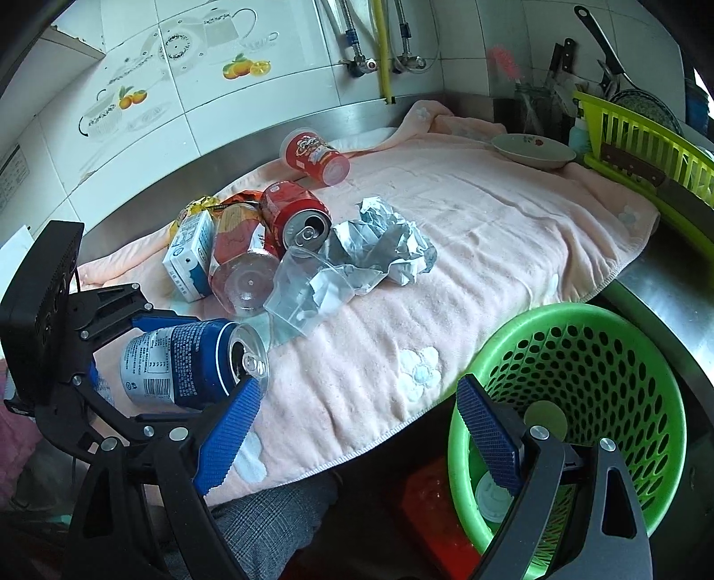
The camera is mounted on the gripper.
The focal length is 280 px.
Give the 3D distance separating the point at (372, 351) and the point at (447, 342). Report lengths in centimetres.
5.6 centimetres.
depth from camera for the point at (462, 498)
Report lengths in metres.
0.139 metres.
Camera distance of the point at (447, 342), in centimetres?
19.2 centimetres.
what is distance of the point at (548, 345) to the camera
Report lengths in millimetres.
243 millimetres.
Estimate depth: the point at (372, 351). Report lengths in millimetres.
194 millimetres.
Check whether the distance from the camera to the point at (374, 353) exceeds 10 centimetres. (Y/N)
Y.
